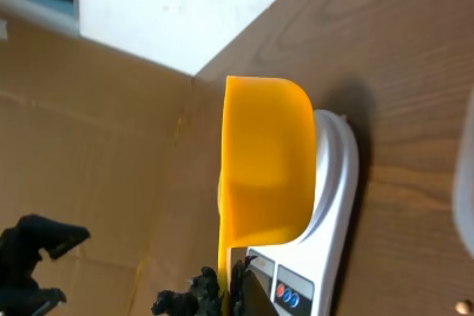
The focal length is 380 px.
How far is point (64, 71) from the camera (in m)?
1.07
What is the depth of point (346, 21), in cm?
43.3
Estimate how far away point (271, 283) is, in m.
0.39
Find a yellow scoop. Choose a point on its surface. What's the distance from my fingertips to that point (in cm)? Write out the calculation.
Where the fingertips would meet: pixel (213, 308), depth ≈ 9.5 cm
Yellow scoop: pixel (267, 191), depth ≈ 10.2 cm
Forward = object depth − fingertip depth = 10.2 − 9.5 = 0.7 cm
Right of the fingertips ≈ 1.4 cm
Down from the fingertips ≈ -2.9 cm
Straight-line distance = √(forward² + right² + down²) = √(0.7² + 1.4² + (-2.9)²) = 3.3 cm
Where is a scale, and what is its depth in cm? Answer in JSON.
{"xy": [295, 265], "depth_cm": 35.5}
